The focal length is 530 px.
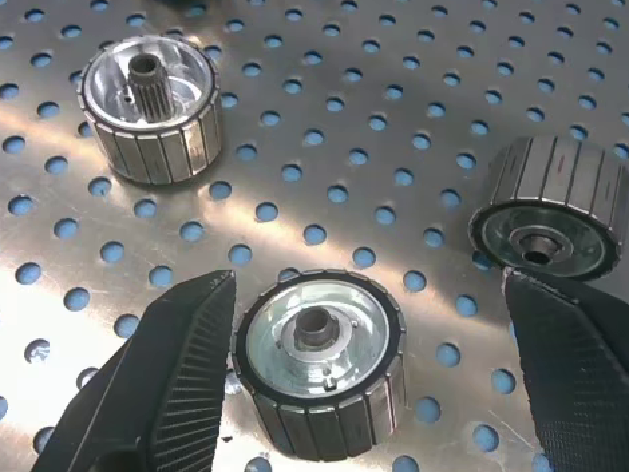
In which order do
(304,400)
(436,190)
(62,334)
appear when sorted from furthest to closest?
1. (436,190)
2. (62,334)
3. (304,400)

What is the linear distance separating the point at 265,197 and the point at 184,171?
0.084 ft

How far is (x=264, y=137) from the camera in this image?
0.568ft

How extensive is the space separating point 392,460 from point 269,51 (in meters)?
0.14

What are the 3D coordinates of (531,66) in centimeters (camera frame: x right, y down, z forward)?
(8.4, -6.6, 20.4)

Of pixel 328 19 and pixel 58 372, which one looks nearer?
pixel 58 372

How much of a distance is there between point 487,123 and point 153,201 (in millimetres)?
118

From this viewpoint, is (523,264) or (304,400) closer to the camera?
(304,400)

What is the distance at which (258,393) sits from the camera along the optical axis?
0.11 m

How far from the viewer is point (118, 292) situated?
0.473 ft

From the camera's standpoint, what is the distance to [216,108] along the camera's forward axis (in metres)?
0.15

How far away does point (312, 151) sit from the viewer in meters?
0.17

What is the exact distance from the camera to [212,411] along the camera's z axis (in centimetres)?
8.6

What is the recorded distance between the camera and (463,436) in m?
0.14

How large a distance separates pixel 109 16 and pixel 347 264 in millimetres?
128

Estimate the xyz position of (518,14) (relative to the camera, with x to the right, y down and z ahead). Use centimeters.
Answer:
(8.5, -9.2, 21.8)

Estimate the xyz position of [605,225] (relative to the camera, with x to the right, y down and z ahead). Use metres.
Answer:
(0.068, -0.003, 0.124)

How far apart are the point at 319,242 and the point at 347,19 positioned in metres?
0.10

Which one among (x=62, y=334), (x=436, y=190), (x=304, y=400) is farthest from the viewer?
(x=436, y=190)

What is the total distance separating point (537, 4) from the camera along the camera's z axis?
0.22 m

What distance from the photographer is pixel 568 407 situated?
8.0 centimetres

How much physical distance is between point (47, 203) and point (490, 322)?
0.13 meters
